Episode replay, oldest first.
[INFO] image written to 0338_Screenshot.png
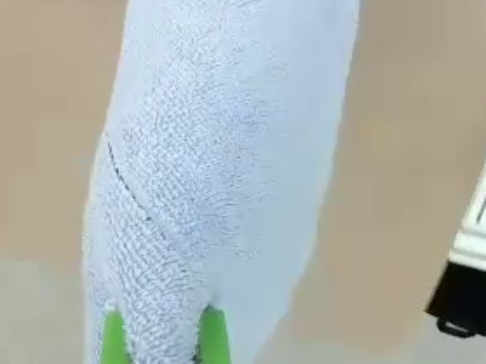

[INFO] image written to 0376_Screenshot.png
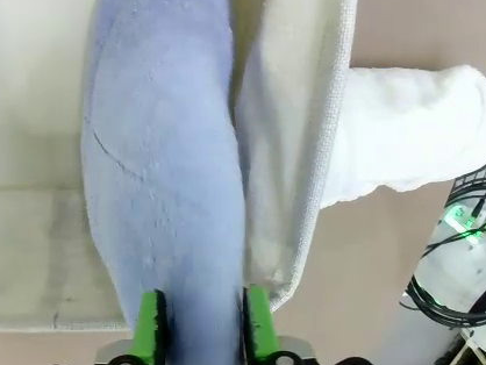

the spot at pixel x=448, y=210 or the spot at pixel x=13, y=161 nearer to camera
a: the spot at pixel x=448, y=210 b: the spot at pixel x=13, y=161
b: the spot at pixel x=13, y=161
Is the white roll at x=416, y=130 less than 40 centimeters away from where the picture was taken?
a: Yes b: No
a: Yes
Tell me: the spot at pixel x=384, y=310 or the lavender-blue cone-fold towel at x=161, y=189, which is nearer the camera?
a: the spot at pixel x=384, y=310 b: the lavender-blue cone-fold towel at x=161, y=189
b: the lavender-blue cone-fold towel at x=161, y=189
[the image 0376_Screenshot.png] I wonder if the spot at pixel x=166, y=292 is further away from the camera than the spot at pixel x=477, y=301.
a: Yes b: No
b: No
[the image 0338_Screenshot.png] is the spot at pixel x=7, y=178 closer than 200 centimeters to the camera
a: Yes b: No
a: Yes
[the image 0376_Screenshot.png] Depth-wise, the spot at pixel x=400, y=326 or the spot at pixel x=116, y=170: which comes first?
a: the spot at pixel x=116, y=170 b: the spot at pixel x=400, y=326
a: the spot at pixel x=116, y=170
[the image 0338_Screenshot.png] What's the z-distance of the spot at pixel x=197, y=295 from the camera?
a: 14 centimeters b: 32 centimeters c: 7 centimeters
a: 14 centimeters
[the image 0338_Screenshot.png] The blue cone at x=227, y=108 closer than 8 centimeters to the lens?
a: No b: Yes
a: No
